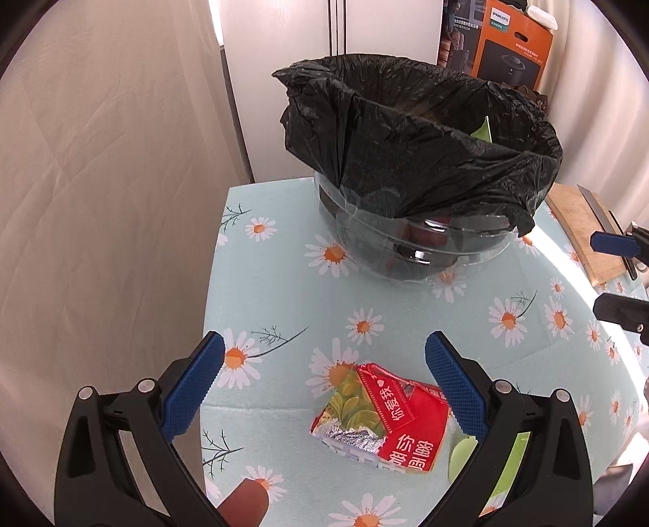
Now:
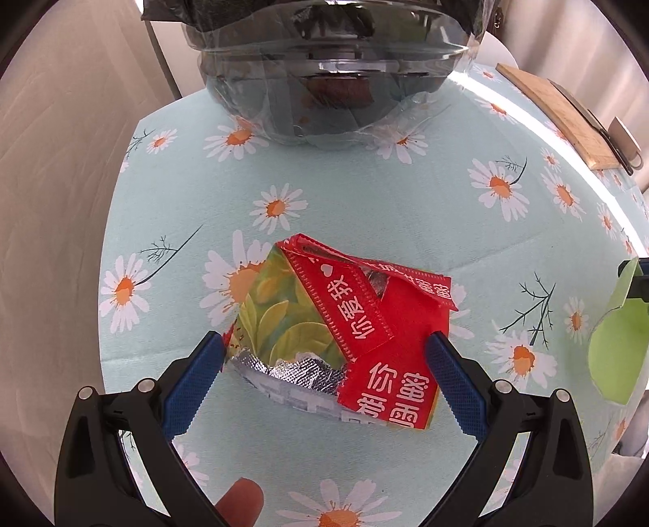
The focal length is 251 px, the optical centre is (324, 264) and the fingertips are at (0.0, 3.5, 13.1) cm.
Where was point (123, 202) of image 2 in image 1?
[227, 279]
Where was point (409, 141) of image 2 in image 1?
[455, 282]
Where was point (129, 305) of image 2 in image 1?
[240, 370]
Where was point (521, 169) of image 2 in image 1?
[529, 302]
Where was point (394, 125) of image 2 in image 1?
[448, 272]
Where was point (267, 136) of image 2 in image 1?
[360, 265]
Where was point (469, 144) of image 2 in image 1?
[495, 285]
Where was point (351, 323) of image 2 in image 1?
[391, 412]
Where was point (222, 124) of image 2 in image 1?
[319, 235]
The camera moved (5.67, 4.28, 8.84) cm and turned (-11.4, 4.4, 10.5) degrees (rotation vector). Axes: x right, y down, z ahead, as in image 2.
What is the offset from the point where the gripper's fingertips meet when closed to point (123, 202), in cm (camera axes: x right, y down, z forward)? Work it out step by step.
Match in image 1: (227, 279)
Lens distortion: too large to triangulate
Depth ≈ 17.2 cm
Right of the camera ≈ -18.8 cm
Down from the camera ≈ -5.8 cm
From the fingertips = (right, down, depth) − fingertips = (-18.8, -5.8, 17.2) − (0.0, 3.5, 13.1) = (-18.8, -9.3, 4.1) cm
Is that point where the fingertips would close? no
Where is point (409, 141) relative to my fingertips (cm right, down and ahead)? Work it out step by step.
Match in image 1: (455, 282)
Lens distortion: too large to triangulate
Depth ≈ 17.9 cm
Right of the camera ≈ 6.9 cm
Down from the camera ≈ -10.1 cm
From the fingertips = (right, down, depth) − fingertips = (6.9, -10.1, 17.9) − (0.0, 3.5, 13.1) = (6.9, -13.6, 4.8) cm
Is that point where the fingertips would close? no
